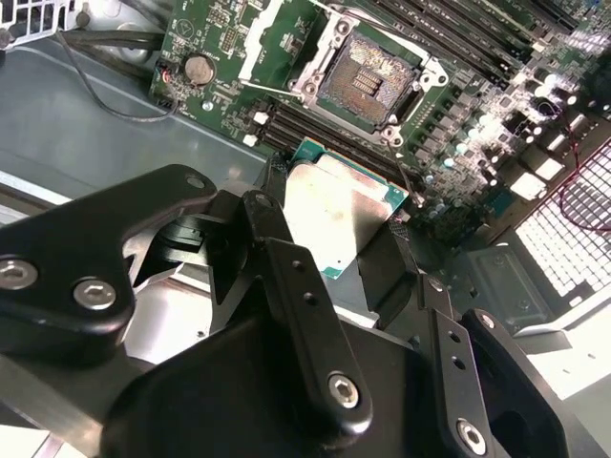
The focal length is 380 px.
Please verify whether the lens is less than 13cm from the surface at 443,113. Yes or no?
No.

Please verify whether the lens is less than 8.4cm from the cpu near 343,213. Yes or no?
No.

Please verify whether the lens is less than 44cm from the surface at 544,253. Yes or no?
Yes.

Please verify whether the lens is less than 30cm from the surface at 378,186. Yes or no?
Yes.

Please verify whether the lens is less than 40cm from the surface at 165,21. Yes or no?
Yes.

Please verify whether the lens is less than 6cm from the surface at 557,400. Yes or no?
No.

